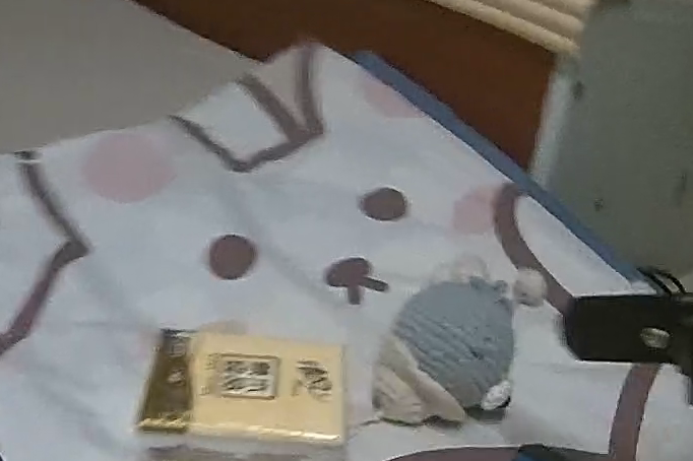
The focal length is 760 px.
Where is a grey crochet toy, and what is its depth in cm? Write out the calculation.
Location: (447, 350)
Opposite edges: (394, 322), (510, 362)
Span in pixels = √((510 − 394)² + (362 − 322)²) = 123 px
Actual span ≈ 4.7 cm
Distance = focal length × actual span ÷ span in pixels = 760 × 4.7 ÷ 123 = 29.0 cm
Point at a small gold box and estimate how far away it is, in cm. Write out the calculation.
Location: (233, 405)
Opposite edges: (143, 398), (344, 413)
Span in pixels = √((344 − 143)² + (413 − 398)²) = 202 px
Actual span ≈ 7.0 cm
Distance = focal length × actual span ÷ span in pixels = 760 × 7.0 ÷ 202 = 26.3 cm
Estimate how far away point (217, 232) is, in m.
0.366
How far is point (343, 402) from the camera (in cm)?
26.4
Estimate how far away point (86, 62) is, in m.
0.589
